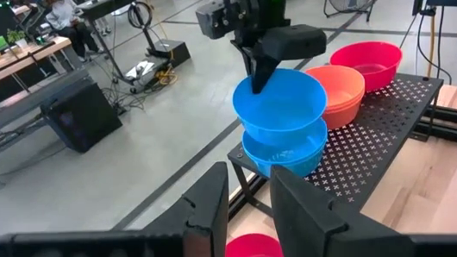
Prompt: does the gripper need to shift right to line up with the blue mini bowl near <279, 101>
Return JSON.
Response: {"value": true}

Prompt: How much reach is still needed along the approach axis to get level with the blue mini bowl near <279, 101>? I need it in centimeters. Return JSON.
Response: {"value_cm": 31.0}

